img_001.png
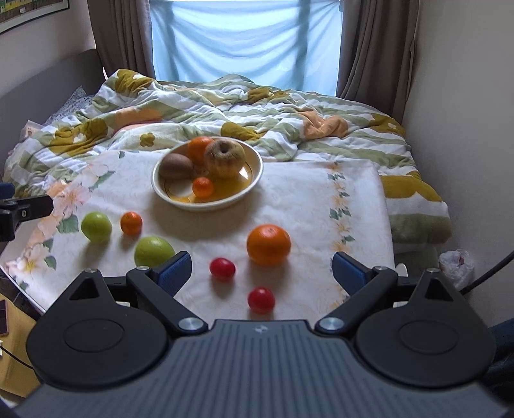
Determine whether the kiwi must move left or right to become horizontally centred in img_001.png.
right
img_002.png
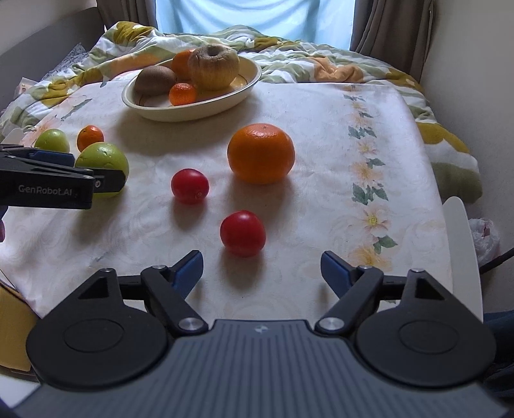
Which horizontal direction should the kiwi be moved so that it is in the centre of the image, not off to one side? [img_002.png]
right
